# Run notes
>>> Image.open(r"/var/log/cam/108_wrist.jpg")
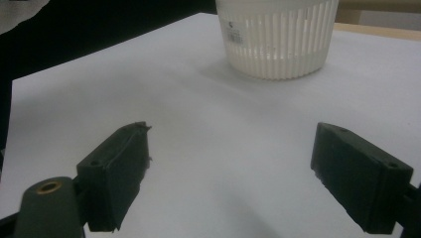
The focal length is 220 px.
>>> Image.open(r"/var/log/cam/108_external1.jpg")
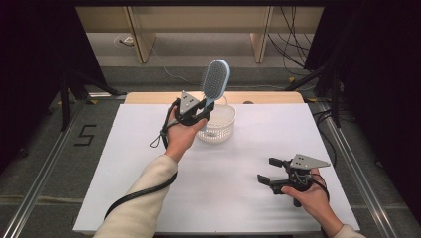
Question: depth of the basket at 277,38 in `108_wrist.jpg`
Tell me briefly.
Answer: Depth: 24.5 centimetres.

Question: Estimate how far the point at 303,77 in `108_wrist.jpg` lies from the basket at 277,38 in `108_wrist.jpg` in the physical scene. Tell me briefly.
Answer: Just about 6.6 centimetres.

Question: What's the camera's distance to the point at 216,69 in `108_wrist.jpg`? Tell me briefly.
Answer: Close to 33.3 centimetres.

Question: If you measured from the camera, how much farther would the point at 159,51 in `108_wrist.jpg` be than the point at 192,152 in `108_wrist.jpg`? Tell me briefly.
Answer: Approximately 21.5 centimetres.

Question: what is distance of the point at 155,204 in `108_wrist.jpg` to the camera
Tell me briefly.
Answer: Close to 17.2 centimetres.

